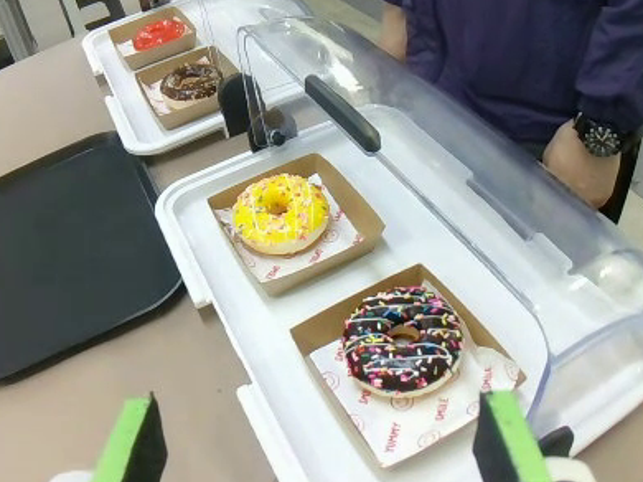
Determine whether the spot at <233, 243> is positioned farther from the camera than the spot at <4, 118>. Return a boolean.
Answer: False
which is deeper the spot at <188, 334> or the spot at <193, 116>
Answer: The spot at <193, 116>.
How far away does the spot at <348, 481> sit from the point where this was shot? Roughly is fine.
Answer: About 41cm.
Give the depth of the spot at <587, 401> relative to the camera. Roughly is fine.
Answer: About 39cm.
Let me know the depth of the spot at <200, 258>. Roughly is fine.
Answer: About 59cm.
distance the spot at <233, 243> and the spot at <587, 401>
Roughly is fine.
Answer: About 36cm.
